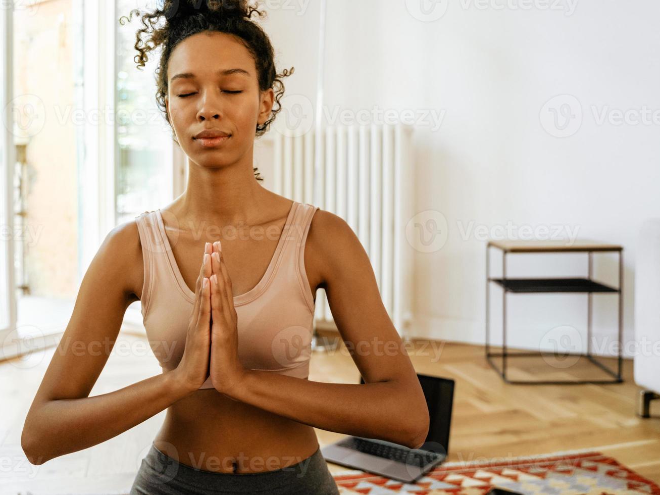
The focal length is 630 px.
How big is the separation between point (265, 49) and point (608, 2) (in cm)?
281

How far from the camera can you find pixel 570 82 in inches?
128

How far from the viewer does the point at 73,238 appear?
13.1 ft

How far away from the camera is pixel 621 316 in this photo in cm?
293

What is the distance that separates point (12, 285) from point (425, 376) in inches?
85.5

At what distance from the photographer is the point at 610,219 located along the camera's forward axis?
3.22m

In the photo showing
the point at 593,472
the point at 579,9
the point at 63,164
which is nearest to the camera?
the point at 593,472

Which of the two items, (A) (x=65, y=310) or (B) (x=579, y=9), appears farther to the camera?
(A) (x=65, y=310)

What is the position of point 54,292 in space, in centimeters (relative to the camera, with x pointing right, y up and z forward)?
(-182, -29, 413)

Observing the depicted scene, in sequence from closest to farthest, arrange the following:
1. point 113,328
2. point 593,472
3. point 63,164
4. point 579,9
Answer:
point 113,328, point 593,472, point 579,9, point 63,164

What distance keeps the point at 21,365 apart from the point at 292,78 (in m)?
2.31

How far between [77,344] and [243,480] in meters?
0.29

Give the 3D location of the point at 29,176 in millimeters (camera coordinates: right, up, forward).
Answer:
(-1880, 447, 3918)

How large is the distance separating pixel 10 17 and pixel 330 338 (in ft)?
7.70

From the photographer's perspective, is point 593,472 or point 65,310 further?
point 65,310

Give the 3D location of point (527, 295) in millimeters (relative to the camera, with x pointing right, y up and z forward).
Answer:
(1086, -265, 3446)

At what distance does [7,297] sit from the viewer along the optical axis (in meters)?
3.10

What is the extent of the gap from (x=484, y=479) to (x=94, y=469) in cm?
115

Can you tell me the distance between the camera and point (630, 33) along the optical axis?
3094mm

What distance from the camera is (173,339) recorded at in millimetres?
864

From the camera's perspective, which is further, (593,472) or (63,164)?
(63,164)

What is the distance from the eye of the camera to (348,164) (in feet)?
11.6

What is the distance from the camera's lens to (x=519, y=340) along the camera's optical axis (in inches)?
136
